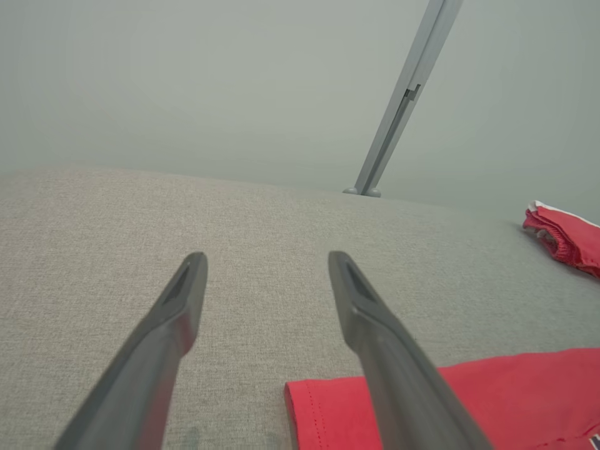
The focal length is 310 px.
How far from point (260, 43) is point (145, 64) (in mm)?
222

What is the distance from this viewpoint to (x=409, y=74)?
2.238 ft

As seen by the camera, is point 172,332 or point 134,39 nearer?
point 172,332

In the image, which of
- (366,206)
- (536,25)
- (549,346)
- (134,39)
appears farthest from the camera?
(536,25)

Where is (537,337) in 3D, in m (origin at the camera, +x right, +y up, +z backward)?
(0.233, -0.111, -0.307)

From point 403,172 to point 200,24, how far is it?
0.584 metres

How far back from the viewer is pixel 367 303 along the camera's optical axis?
0.263 ft

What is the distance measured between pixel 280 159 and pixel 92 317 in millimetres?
582

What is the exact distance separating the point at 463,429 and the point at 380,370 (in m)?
0.019

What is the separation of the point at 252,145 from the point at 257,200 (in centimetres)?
33.5

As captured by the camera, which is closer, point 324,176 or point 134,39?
point 134,39

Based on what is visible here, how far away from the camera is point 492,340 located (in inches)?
11.34

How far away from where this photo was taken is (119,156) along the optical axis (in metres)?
0.657

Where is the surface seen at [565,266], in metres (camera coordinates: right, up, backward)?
(0.378, -0.059, -0.453)

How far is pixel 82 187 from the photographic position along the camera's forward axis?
0.353 meters

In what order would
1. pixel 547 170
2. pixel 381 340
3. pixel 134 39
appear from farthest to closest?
pixel 547 170 > pixel 134 39 > pixel 381 340

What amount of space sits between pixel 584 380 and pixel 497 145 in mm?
719

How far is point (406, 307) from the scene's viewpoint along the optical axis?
11.60 inches

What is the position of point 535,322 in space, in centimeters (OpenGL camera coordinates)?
(24.4, -10.1, -32.5)

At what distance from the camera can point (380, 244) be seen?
0.374m

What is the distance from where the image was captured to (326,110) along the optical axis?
693 mm

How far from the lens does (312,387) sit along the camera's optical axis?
196mm
